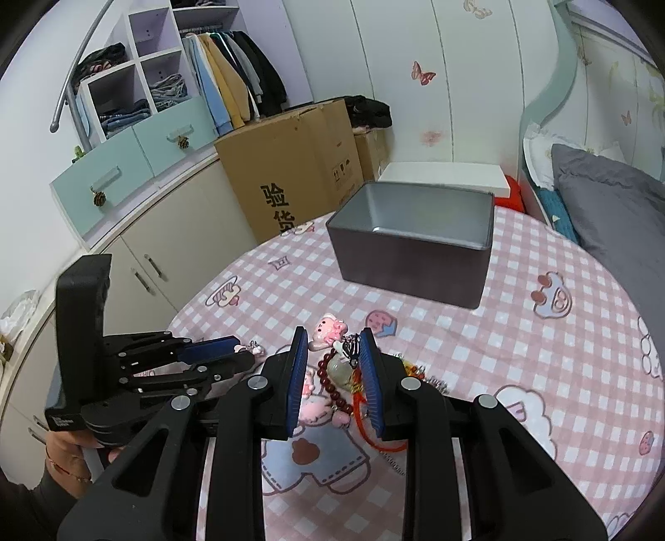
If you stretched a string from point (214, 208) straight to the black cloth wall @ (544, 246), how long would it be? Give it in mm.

Can't see any black cloth wall

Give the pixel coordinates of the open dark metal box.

(411, 241)

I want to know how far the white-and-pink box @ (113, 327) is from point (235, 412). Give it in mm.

Can't see any white-and-pink box

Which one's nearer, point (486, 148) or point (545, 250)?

Point (545, 250)

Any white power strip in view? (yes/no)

No

